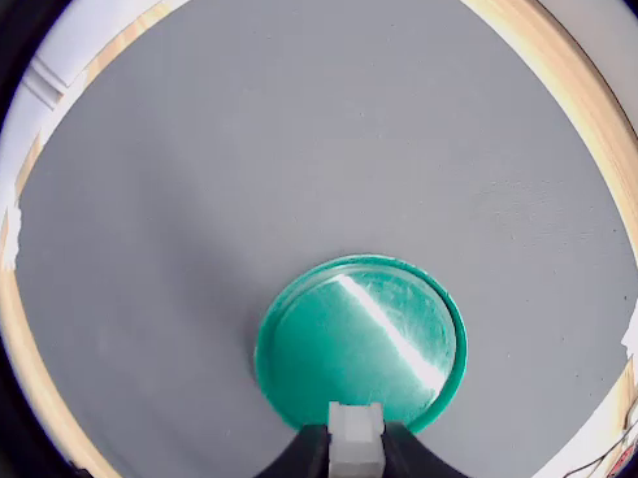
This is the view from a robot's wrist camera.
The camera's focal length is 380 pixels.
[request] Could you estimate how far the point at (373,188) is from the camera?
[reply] I'd say 15.2cm.
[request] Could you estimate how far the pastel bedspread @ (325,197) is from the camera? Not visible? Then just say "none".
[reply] none
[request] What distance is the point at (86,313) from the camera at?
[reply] Estimated at 14.7cm.
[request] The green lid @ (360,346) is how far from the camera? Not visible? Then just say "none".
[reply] Somewhere near 14.2cm.
